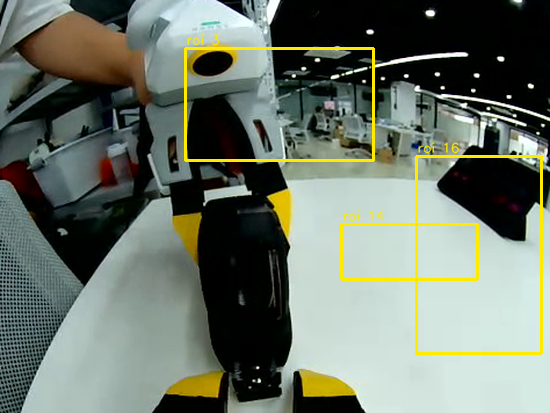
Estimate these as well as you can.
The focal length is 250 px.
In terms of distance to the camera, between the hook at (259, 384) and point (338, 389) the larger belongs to the hook at (259, 384).
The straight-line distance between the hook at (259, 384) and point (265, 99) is 0.185 m.
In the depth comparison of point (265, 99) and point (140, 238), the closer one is point (265, 99).
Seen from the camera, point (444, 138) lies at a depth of 4.343 m.
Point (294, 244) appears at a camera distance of 0.257 m.
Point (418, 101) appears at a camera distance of 4.713 m.
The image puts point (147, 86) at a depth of 0.124 m.
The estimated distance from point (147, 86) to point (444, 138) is 5.890 m.
